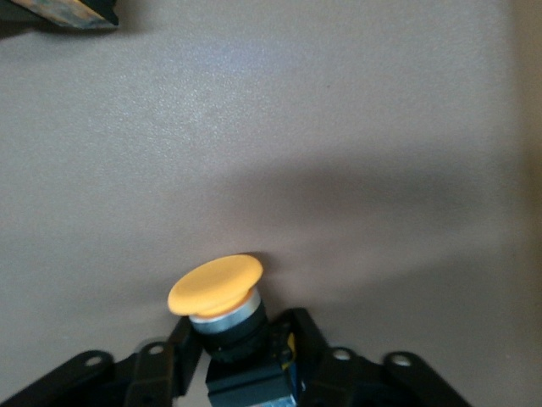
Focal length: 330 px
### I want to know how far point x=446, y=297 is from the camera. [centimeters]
Its depth is about 14.6 cm.

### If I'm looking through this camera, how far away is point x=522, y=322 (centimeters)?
Point x=522, y=322 sits about 14.5 cm away.

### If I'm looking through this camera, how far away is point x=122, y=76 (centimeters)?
About 13.7 cm.

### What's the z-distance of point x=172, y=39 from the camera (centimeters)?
Its depth is about 13.3 cm.

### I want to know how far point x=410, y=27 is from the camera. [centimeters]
Depth: 12.7 cm.

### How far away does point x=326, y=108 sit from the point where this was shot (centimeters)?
The depth is 13.4 cm.

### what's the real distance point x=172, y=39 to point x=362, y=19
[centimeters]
Roughly 7.6 cm in a straight line.

